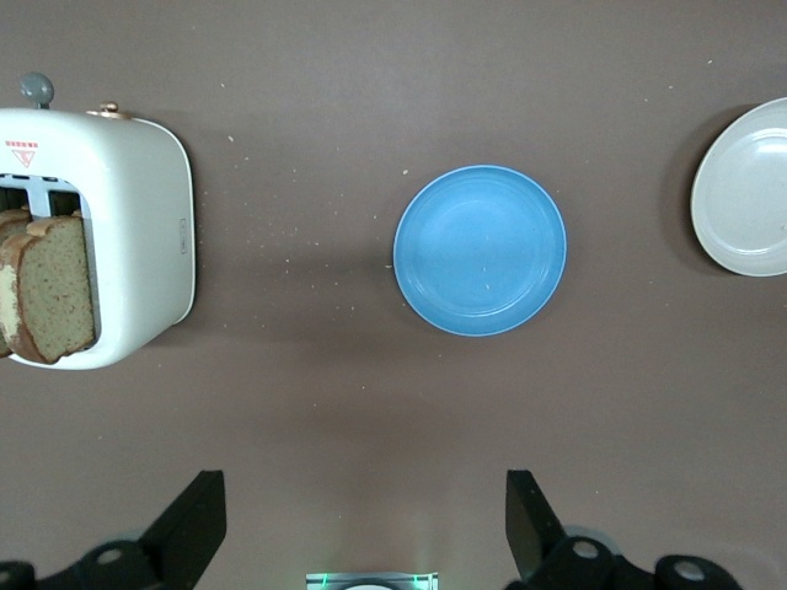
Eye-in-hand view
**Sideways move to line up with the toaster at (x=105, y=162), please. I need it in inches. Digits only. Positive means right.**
-8.9

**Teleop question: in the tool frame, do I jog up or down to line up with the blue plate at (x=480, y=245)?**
up

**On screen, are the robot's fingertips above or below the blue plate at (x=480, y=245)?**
Below.

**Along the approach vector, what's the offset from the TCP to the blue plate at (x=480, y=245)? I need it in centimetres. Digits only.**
40.8

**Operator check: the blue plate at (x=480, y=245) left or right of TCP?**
right

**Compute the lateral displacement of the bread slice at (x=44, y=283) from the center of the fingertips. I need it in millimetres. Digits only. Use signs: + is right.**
-255

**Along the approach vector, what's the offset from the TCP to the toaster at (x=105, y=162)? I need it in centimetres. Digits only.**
23.2

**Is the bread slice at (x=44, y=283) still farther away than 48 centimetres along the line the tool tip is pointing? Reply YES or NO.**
NO.

